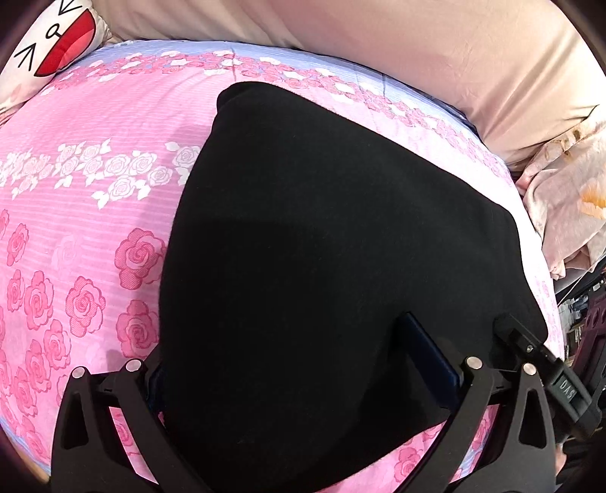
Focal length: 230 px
If I'm looking through this camera, how far away is pixel (328, 175), in centimetres?
10.6 centimeters
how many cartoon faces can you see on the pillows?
Just one
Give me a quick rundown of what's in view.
Black folded fabric, maybe a garment, is spread on a pink patterned bed cover between dark gripper jaws. A beige cushion or pillow is behind it, with part of a cartoon-face pillow at the top left. Some dark clutter shows past the bed's edge on the right.
Camera distance of the point located at (322, 247), in centimetres?
9.6 centimeters
Compare pixel (284, 233) with pixel (396, 259): which one is closer to the camera?
Pixel (284, 233)
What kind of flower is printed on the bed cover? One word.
Roses
Determine whether pixel (239, 312) or pixel (429, 273) is closer to the camera.
Pixel (239, 312)
